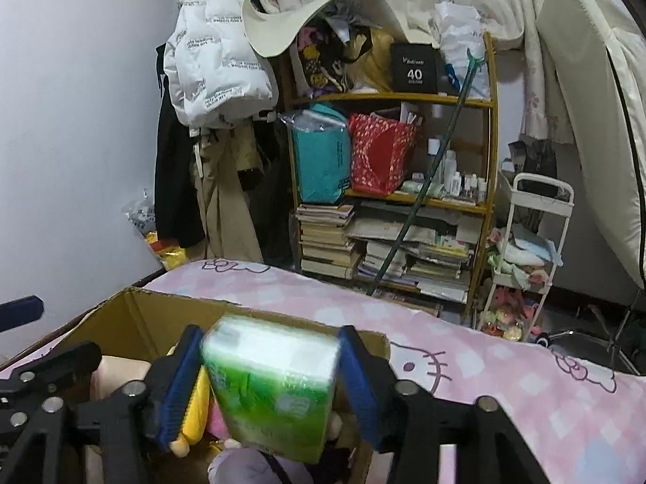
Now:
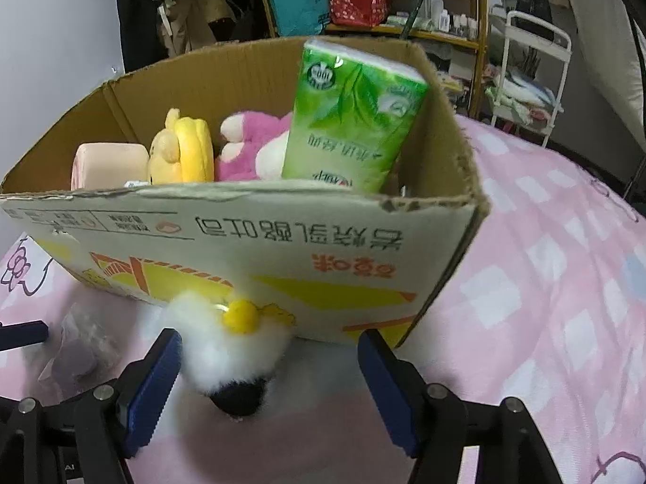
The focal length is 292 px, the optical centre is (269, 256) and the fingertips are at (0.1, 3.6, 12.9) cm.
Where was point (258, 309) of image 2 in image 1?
out of view
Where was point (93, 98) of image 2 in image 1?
[116, 300]
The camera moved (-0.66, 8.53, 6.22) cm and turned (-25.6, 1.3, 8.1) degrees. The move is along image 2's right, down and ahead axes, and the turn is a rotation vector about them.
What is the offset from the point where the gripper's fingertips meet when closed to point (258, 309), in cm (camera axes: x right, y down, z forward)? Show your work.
Same point in image 1: out of view, so can't triangulate
Estimated depth ≈ 12.3 cm
Right of the camera = (x - centre x) × depth / focal length = (258 - 269) × 12.3 / 292 = -0.5 cm
Down from the camera = (y - centre y) × depth / focal length = (309 - 256) × 12.3 / 292 = 2.2 cm
Offset = (right, down, depth) - fingertips = (-0.5, 2.2, 12.3) - (0.1, 3.6, 12.9) = (-0.6, -1.4, -0.6) cm
Is that point where the fingertips would close? maybe
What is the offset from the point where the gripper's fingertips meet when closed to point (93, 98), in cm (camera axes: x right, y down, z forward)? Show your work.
Same point in image 1: (116, 300)
Lens distortion: too large to triangulate
Estimated depth ≈ 18.5 cm
Right of the camera ≈ -14.8 cm
Down from the camera ≈ -13.3 cm
Offset = (right, down, depth) - fingertips = (-14.8, -13.3, 18.5) - (0.1, 3.6, 12.9) = (-14.9, -16.9, 5.6) cm
Is that point where the fingertips would close? no
